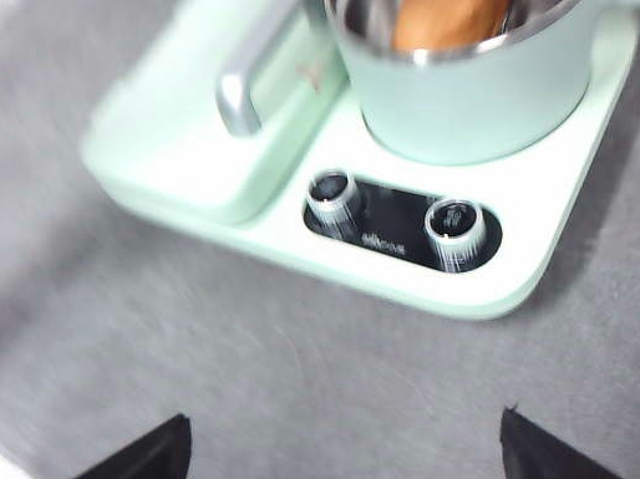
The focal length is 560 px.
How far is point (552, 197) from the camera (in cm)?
32.9
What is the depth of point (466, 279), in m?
0.319
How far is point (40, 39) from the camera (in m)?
0.726
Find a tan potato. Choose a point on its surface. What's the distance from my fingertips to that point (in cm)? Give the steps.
Where the fingertips would meet: pixel (349, 431), depth: about 12.3 cm
Tan potato: pixel (430, 24), depth: about 30.9 cm
Ahead = object depth - fingertip depth = 30.9 - 12.3 = 18.6 cm
Right of the fingertips: about 4.6 cm
Down from the fingertips: about -17.9 cm
Distance = sqrt(ahead^2 + right^2 + down^2) = sqrt(18.6^2 + 4.6^2 + (-17.9)^2) = 26.2 cm
